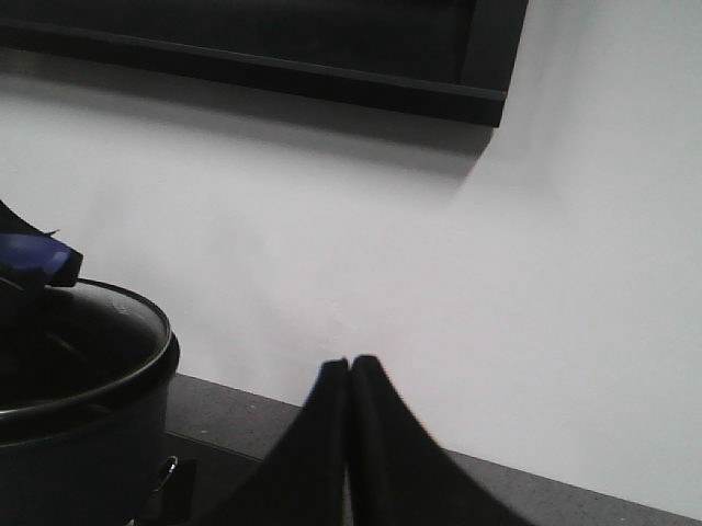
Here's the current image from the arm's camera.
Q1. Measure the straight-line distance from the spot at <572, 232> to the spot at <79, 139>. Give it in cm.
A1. approx. 47.4 centimeters

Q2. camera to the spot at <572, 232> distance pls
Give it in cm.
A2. approx. 45.9 centimeters

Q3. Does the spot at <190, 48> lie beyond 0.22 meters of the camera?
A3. yes

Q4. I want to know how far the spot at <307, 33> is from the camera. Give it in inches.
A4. approx. 17.3 inches

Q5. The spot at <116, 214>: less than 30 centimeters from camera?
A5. no

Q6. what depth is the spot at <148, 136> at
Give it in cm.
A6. approx. 52.4 centimeters

